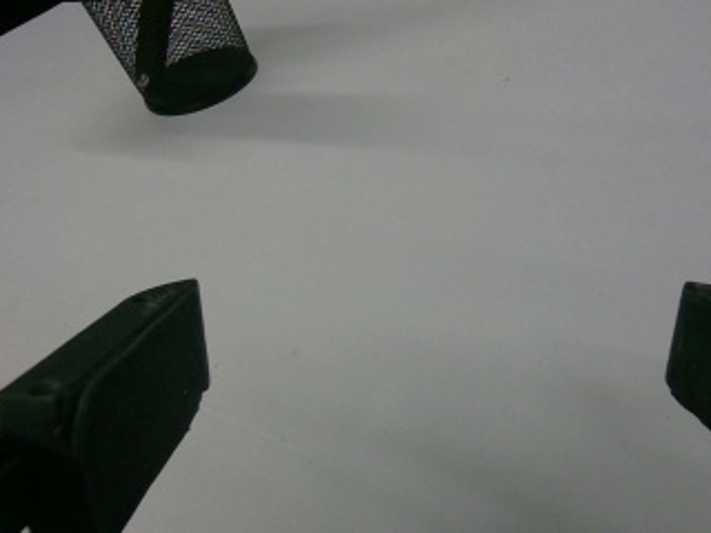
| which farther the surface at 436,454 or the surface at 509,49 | surface at 509,49 |
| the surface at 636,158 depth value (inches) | 7.7 |
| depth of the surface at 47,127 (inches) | 14.5 |
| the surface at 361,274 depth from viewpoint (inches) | 7.6 |
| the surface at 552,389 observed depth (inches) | 5.6 |
